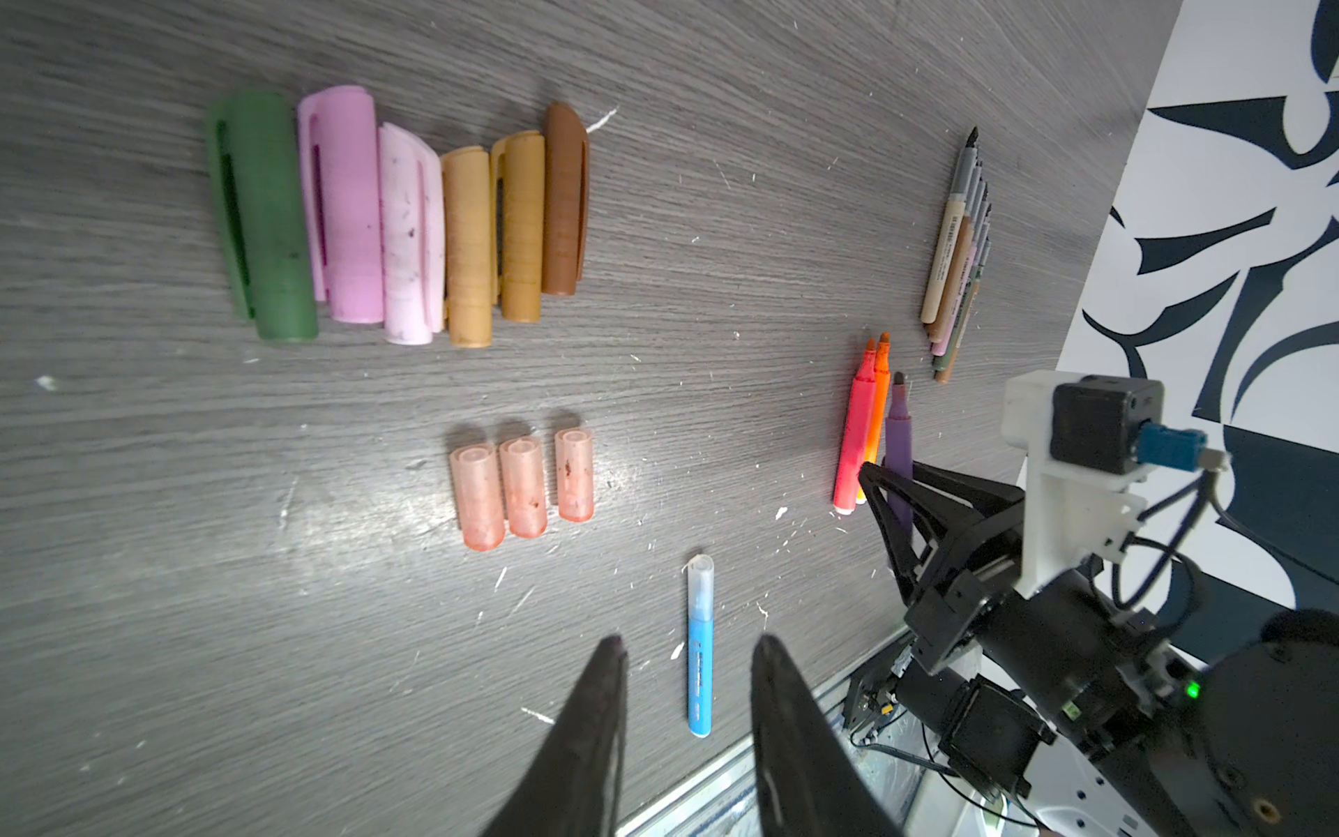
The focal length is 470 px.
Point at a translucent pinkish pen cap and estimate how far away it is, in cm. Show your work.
Position in the image: (476, 480)
Edges: (471, 445), (487, 550)
Size in the image = √((487 - 471)² + (550 - 445)²) = 106 px
Real size ≈ 3.8 cm
Depth = focal length · real size / size in the image = 470 · 3.8 / 106 = 16.8 cm
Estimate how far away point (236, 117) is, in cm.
11.1
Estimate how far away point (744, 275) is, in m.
0.235
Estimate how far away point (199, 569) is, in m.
0.139
